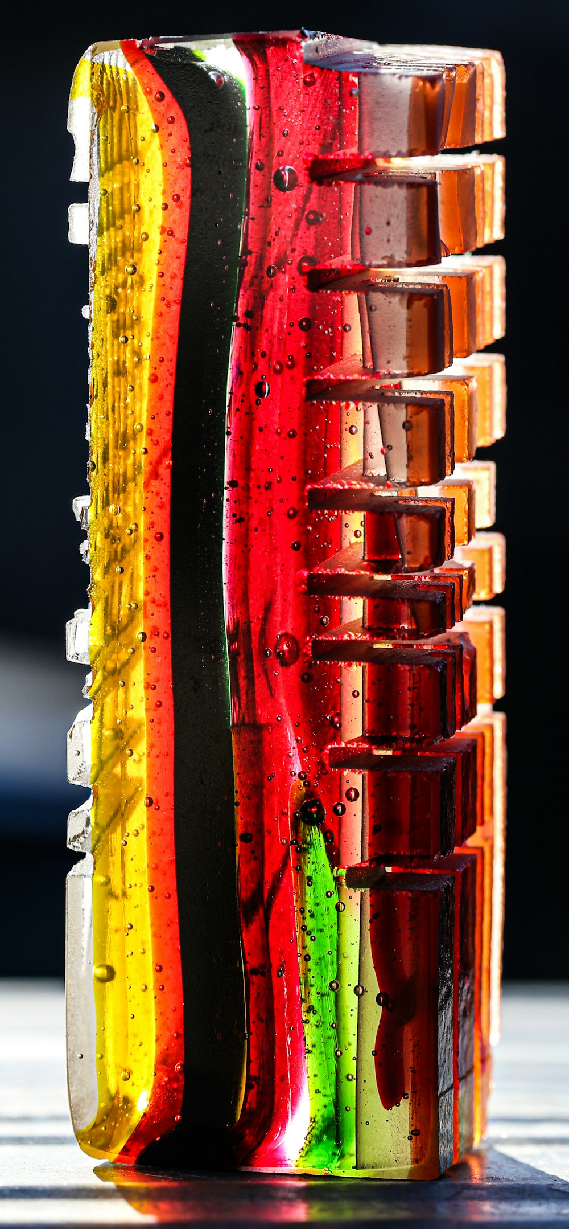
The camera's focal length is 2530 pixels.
gripper opening for the glass sculpture near (291, 607): 0.074 m.
physical length of the glass sculpture near (291, 607): 0.198 m.
distance camera to the glass sculpture near (291, 607): 0.444 m.
